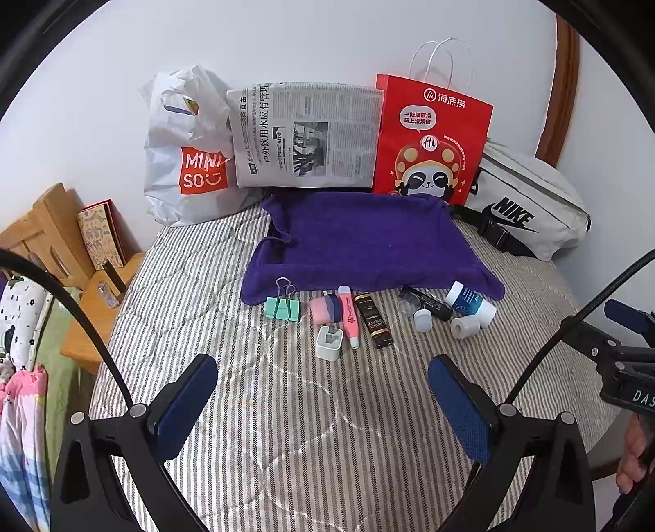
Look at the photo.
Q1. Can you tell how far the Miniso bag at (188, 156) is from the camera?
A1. About 33.3 centimeters from the camera.

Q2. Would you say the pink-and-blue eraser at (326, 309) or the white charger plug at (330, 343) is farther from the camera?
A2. That's the pink-and-blue eraser.

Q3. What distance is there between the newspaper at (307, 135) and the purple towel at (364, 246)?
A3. About 22.0 centimeters.

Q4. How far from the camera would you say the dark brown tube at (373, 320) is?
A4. 29.8 centimeters.

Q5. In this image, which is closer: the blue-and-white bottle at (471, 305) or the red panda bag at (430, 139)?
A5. the blue-and-white bottle

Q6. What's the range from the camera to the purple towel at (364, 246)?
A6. Maybe 39.9 centimeters.

